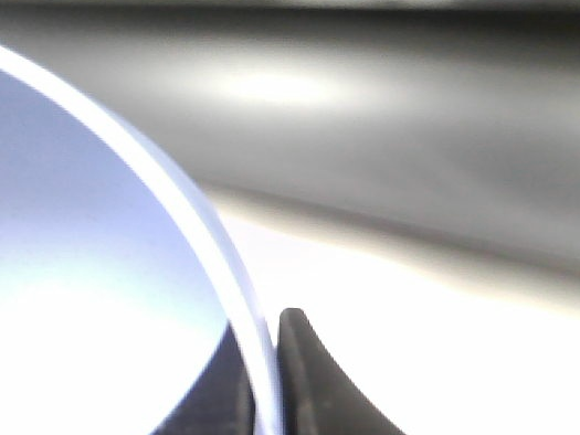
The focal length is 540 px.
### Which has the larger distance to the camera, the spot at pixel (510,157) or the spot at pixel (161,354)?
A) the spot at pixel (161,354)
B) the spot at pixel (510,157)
B)

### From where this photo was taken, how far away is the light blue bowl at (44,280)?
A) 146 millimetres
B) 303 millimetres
A)

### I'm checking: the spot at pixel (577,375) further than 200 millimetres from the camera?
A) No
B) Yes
B)

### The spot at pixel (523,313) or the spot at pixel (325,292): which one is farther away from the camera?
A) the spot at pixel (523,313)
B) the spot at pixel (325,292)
B)

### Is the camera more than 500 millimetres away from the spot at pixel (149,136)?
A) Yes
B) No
B)

